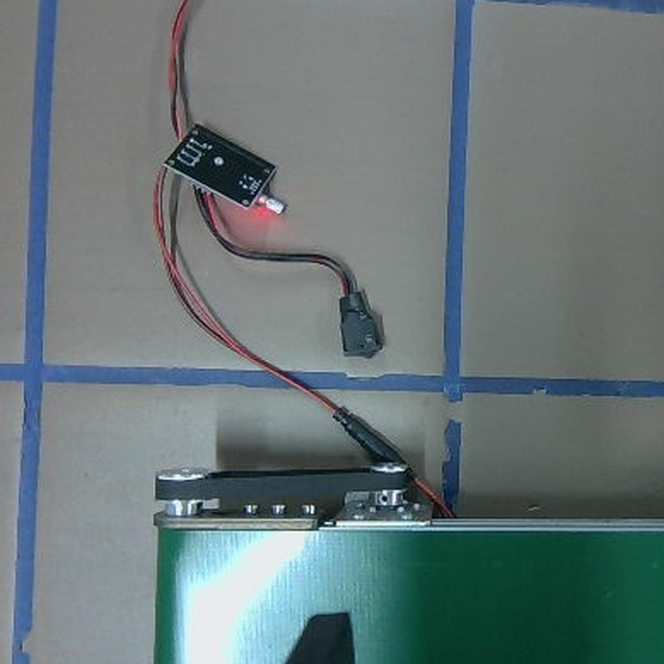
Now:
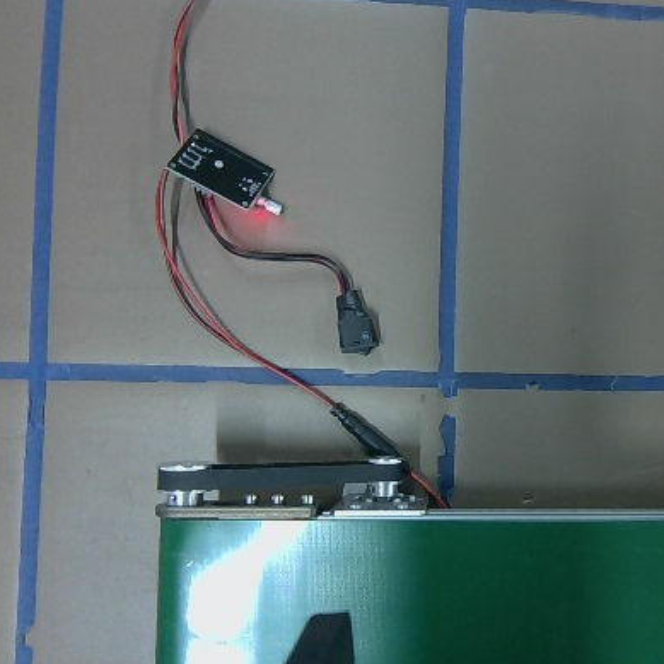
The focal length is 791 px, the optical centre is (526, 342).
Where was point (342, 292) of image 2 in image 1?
[345, 294]
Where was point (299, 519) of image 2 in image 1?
[300, 530]
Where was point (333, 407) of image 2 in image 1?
[336, 411]
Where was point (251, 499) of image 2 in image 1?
[252, 508]
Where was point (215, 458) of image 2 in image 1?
[215, 463]
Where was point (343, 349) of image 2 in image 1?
[346, 352]
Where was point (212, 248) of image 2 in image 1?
[212, 248]
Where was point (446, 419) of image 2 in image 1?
[451, 424]
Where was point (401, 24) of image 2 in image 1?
[407, 16]
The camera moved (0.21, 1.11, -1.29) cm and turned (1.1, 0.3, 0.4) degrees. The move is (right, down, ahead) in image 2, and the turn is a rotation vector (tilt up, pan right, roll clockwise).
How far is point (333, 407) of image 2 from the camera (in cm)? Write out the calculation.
In image 1: (336, 411)
Lens distortion: small
With the camera's turn undone = (336, 411) rotated by (-1.1, -0.3, -0.4) degrees = (332, 428)
Parallax in y = 428 − 407 = 21 px
Pixels from centre = 428 − 342 = 86 px
Depth = (focal length × move down − pixels from centre × move ahead) / parallax = (791 × 1.11 − 86 × (-1.29)) / 21 = (878.01 − (-110.94)) / 21 = 988.95 / 21 = 47.1 cm
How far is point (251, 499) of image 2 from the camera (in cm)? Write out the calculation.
In image 1: (252, 508)
Lens distortion: small
With the camera's turn undone = (252, 508) rotated by (-1.1, -0.3, -0.4) degrees = (247, 526)
Parallax in y = 526 − 499 = 27 px
Pixels from centre = 526 − 342 = 184 px
Depth = (focal length × move down − pixels from centre × move ahead) / parallax = (791 × 1.11 − 184 × (-1.29)) / 27 = (878.01 − (-237.36)) / 27 = 1115.37 / 27 = 41.3 cm
